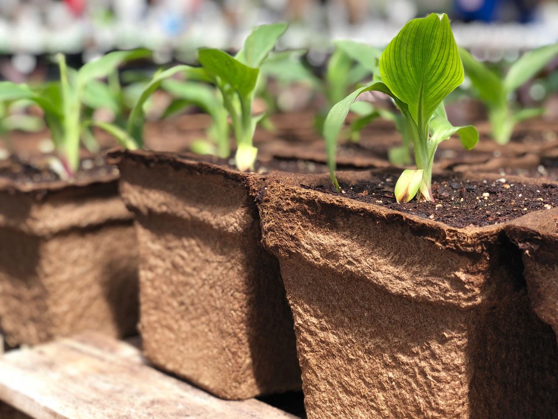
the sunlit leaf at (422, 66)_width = 3 cm.
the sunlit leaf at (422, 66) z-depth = 37 cm.
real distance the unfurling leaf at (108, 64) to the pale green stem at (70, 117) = 4 cm.
